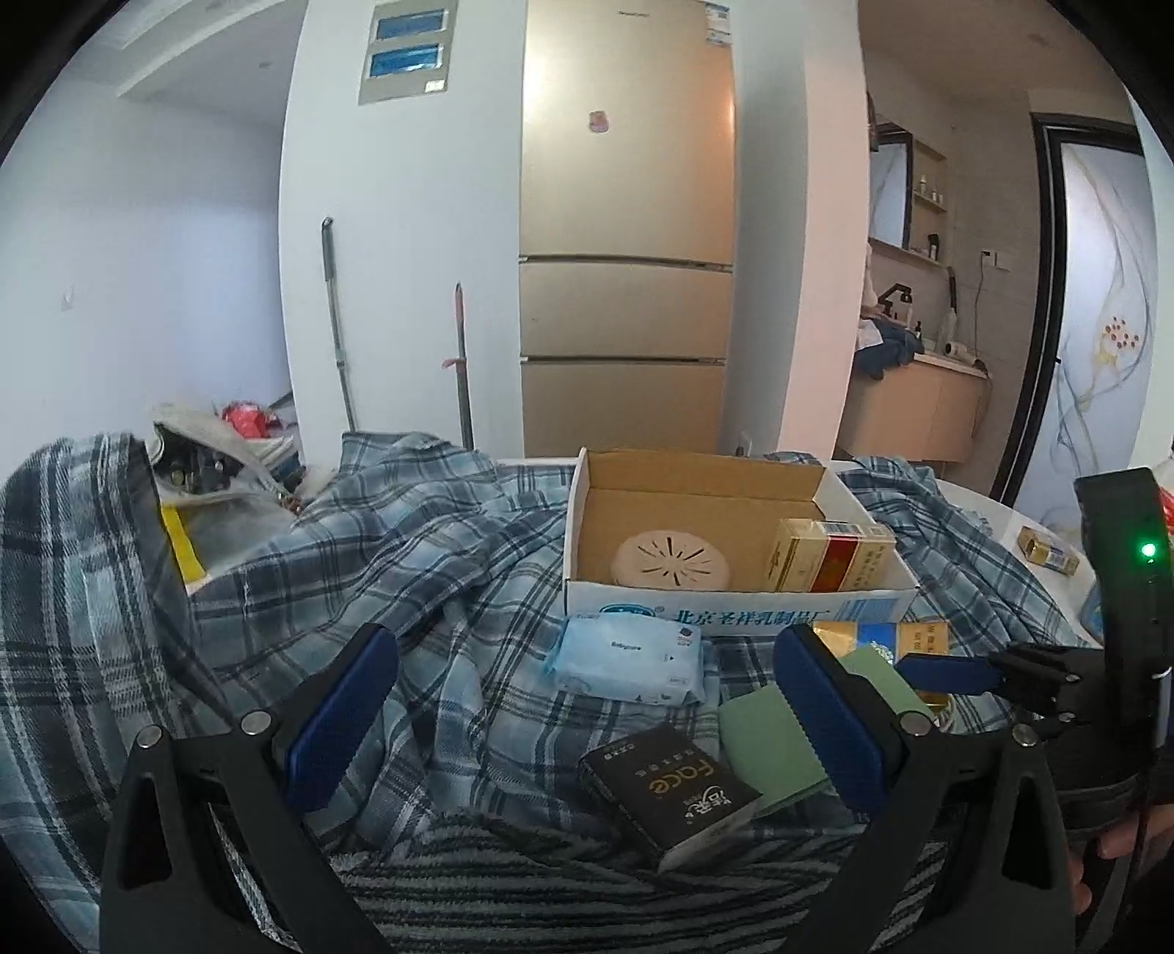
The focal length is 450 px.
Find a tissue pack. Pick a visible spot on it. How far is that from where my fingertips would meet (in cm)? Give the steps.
Where the fingertips would meet: pixel (585, 612), depth ≈ 13.1 cm
Tissue pack: pixel (628, 657), depth ≈ 21.7 cm
Forward = object depth − fingertip depth = 21.7 − 13.1 = 8.6 cm
Right of the fingertips ≈ 2.1 cm
Down from the fingertips ≈ 4.7 cm
Total distance = √(forward² + right² + down²) = √(8.6² + 2.1² + 4.7²) = 10.0 cm
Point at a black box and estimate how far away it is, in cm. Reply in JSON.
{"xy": [665, 797], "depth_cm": 14.2}
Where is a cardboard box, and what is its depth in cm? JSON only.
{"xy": [734, 610], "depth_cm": 24.7}
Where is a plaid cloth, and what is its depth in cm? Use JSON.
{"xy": [441, 588], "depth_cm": 25.9}
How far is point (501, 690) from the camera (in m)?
0.222
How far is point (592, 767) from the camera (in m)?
0.163
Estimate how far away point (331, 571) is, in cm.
25.5
